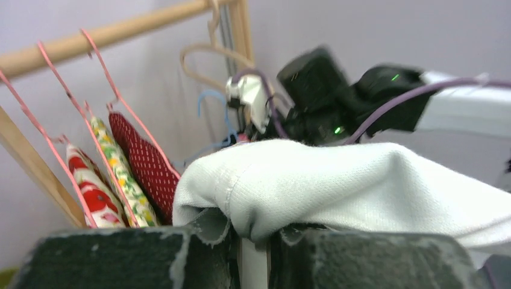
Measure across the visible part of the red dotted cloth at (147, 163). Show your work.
Real span ≈ 5.7 cm
Edges: (133, 173), (161, 156)
Span in pixels = √((161 - 133)² + (173 - 156)²) = 33 px
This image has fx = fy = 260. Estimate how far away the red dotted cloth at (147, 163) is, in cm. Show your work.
Distance from the camera = focal length · real span / span in pixels = 260 · 5.7 / 33 = 44.9 cm
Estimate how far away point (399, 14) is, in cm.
58.5
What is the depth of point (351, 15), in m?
0.649
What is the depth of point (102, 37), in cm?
36.5
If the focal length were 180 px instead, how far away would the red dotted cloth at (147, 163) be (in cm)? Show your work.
Distance from the camera = focal length · real span / span in pixels = 180 · 5.7 / 33 = 31.1 cm
